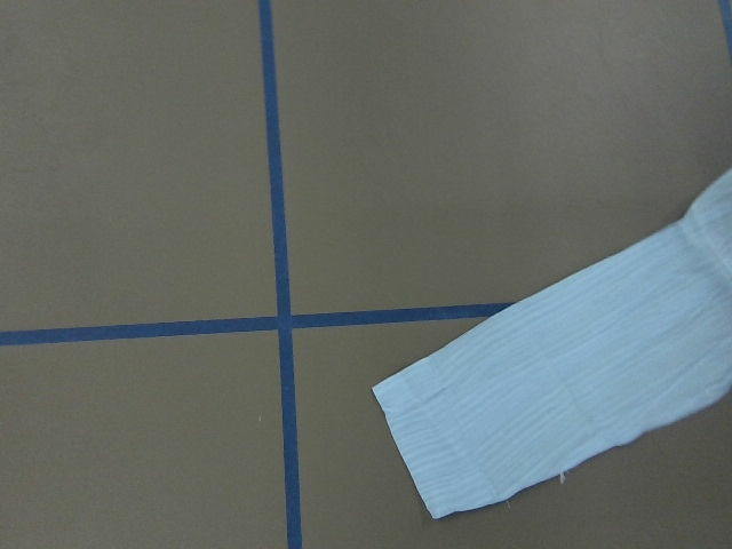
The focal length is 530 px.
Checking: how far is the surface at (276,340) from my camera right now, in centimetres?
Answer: ~39 cm
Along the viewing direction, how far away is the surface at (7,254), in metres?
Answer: ~0.38 m
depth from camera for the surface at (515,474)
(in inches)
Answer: ~15 in
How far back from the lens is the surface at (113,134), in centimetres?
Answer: ~41 cm
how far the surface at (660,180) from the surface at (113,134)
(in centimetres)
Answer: ~44 cm
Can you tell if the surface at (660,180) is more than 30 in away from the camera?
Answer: no
